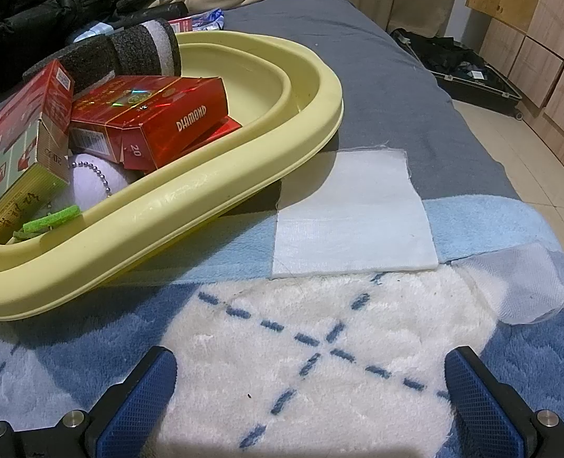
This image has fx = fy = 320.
The point at [376, 219] appears at a camera distance of 14.7 centimeters.
From the lens, the point at [184, 327] is about 11.6 centimeters away.
The point at [457, 359] sits 9.1 centimeters from the camera.
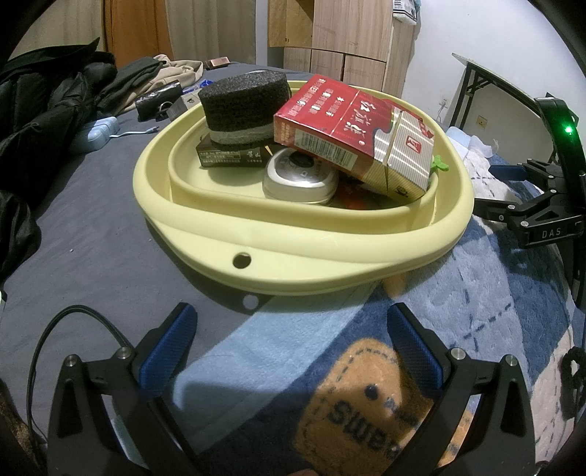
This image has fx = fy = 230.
The point at [409, 71] appears at a camera distance of 127.0 centimeters.
From the lens, the point at [314, 271] is about 8.6 centimeters away.
The point at [225, 116] sits 12.5 centimeters from the camera.
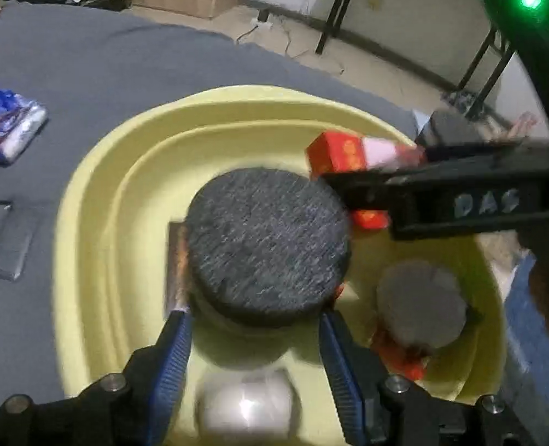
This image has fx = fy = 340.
The point at [409, 10] appears at a camera distance of 152.4 centimeters.
From the lens, the point at [423, 266] is about 18.6 centimeters away.
The point at [20, 280] sits 13.9 centimeters from the camera.
